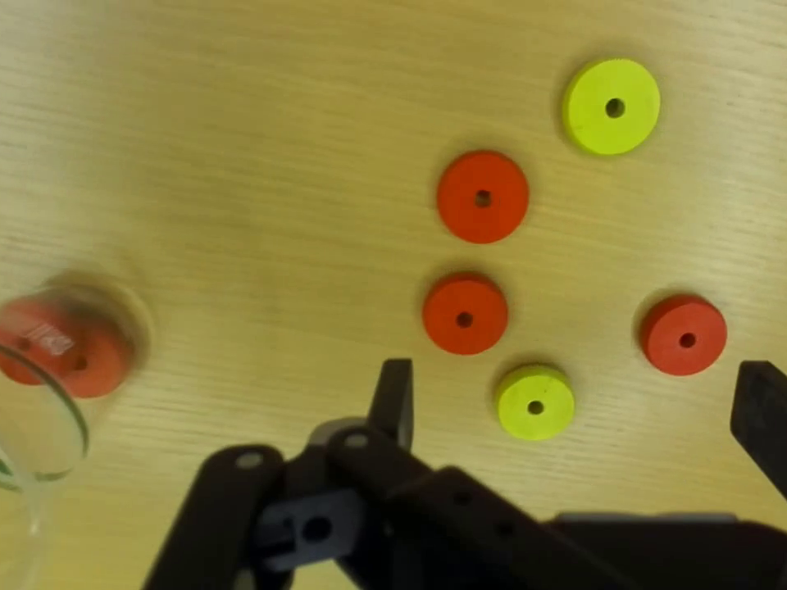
(1) Find the true width of the orange-red disc @ (465, 300). In centimeters, please. Round it.
Solution: About 4 cm
(2) Estimate the yellow disc @ (536, 422)'s real width, not how big it looks in the image. In centimeters, please. Round it.
Solution: About 4 cm
(3) Find the depth of the orange-red disc @ (465, 300). In centimeters, please. Round it.
Solution: About 26 cm
